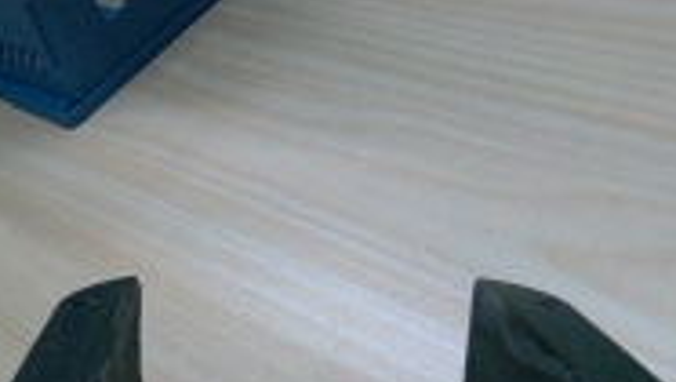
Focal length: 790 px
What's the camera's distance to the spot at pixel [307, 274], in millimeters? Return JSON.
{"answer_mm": 212}
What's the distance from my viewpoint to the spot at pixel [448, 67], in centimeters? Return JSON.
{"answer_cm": 26.5}
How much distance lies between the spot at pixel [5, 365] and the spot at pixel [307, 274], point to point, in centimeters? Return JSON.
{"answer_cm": 8.7}
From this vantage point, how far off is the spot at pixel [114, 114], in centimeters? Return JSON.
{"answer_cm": 27.8}
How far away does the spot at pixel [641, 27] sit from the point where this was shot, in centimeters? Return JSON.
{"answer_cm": 26.4}
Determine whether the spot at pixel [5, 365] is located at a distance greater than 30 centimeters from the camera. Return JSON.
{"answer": false}
